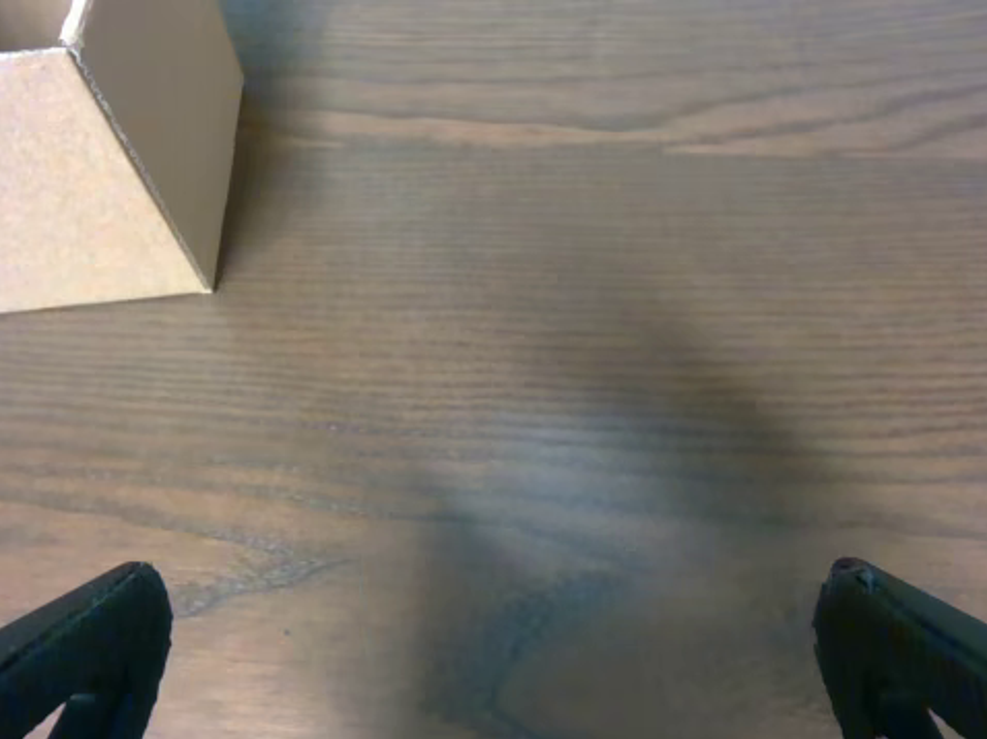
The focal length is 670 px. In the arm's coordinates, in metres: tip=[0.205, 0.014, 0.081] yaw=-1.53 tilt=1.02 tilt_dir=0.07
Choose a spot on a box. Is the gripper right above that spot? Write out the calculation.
Box: at (34, 114)
Spot straight below the gripper: (496, 706)
Error right in the image ≈ -0.124 m
Error up in the image ≈ 0.132 m
Image right, in the arm's axes = (cos(yaw), sin(yaw)) = (cos(-1.53), sin(-1.53)) = (0.041, -0.999)
Image up, in the arm's axes = (-sin(yaw), cos(yaw)) = (0.999, 0.041)
Move = error right × image right + error up × image up = -0.124 × (0.041, -0.999) + 0.132 × (0.999, 0.041) = (0.127, 0.129) m
Target = tip + move = (0.205, 0.014) + (0.127, 0.129) = (0.332, 0.143) m
Distance to move = √(0.127² + 0.129²) = 0.181 m
Lined up (within 0.02 m)? 0.181 ≥ 0.02, so no
